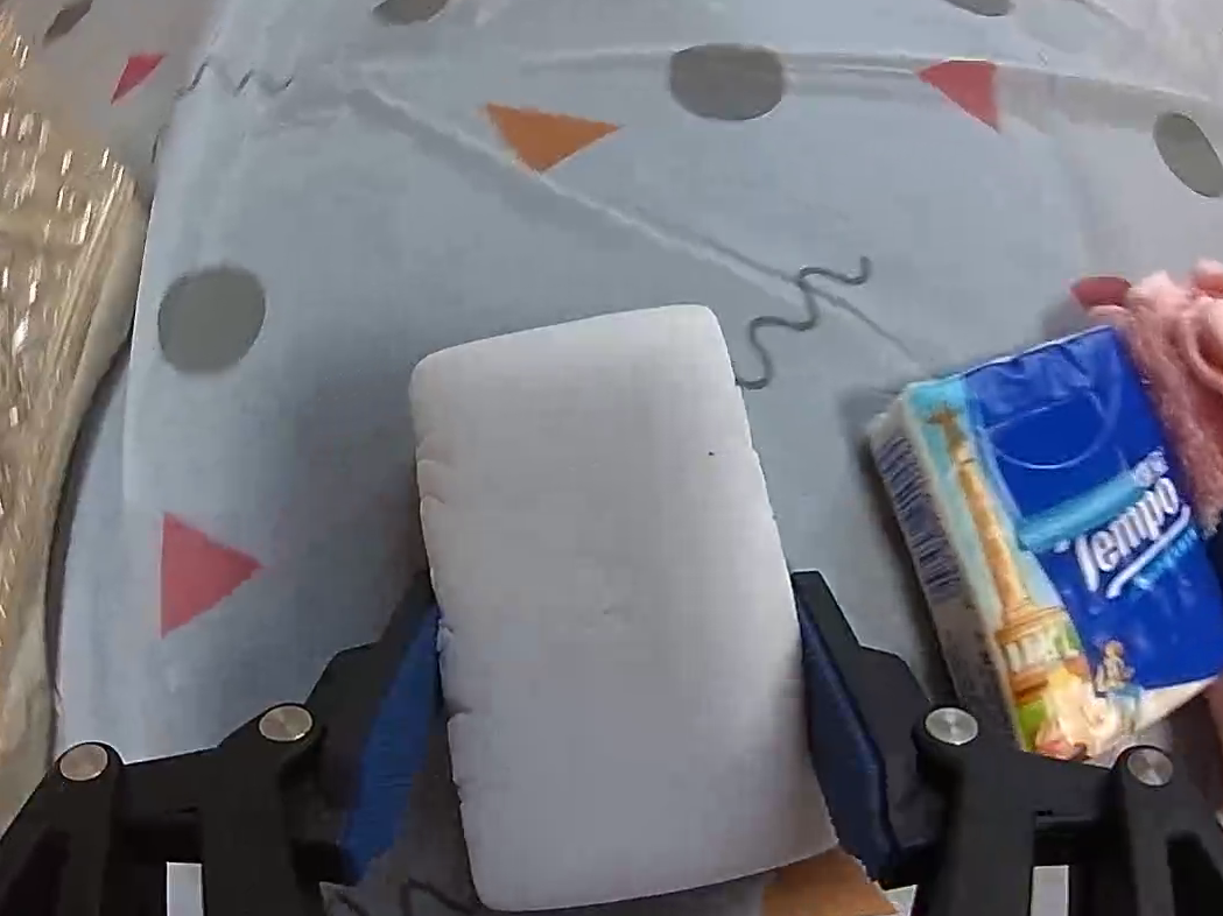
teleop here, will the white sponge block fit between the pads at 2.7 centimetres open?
no
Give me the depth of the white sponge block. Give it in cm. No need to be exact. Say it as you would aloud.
ten centimetres
